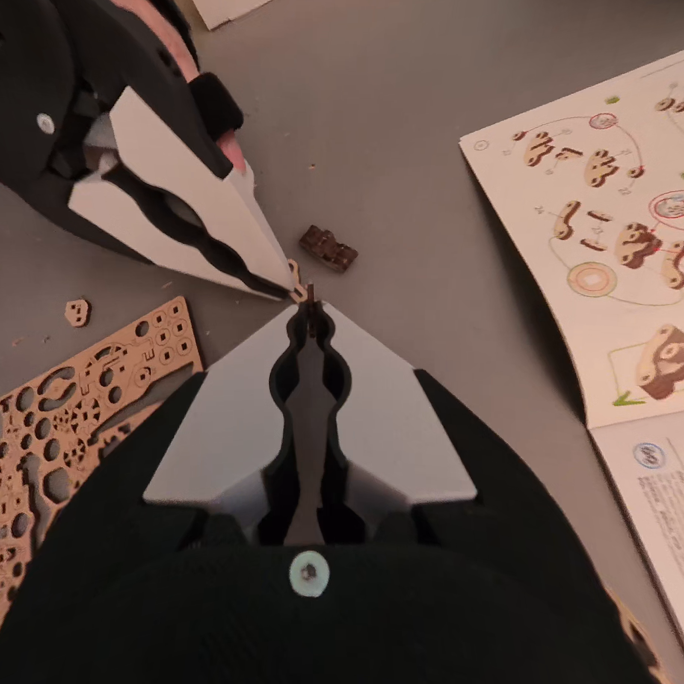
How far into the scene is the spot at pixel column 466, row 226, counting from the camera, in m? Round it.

Around 0.17 metres

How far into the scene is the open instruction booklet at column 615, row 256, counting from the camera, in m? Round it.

Around 0.14 metres

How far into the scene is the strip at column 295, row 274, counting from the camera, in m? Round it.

Around 0.18 metres

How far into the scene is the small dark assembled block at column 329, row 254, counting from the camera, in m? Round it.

Around 0.17 metres

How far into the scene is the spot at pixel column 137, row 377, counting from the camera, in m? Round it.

Around 0.19 metres

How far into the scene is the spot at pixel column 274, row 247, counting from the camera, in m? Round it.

Around 0.16 metres

